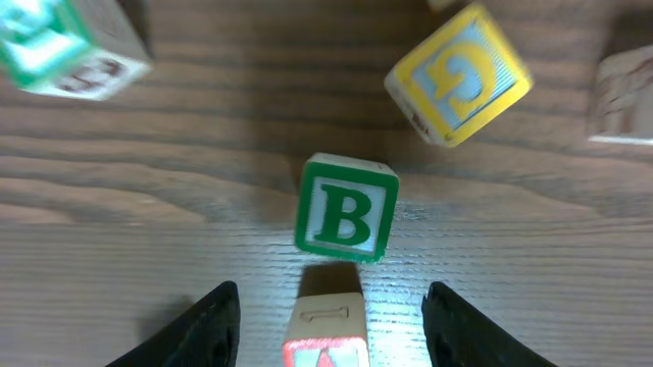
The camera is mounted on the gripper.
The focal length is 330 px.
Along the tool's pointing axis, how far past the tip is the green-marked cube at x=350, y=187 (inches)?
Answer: 0.9 inches
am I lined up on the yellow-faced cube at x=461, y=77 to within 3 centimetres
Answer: No
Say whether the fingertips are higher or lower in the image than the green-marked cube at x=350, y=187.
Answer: Lower
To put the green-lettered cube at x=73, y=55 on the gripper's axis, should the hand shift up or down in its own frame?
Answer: Up
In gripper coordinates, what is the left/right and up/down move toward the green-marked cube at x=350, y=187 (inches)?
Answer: 0.3 inches right, 1.0 inches up
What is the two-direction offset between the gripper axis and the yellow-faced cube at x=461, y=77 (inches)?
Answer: 1.6 inches right, 2.3 inches up
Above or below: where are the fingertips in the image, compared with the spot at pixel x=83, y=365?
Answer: Above
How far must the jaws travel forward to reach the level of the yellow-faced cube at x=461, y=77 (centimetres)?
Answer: 3.0 centimetres
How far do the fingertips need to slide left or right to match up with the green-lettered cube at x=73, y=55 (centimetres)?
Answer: 8.0 centimetres left
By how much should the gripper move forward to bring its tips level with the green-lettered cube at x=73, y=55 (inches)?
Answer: 1.6 inches
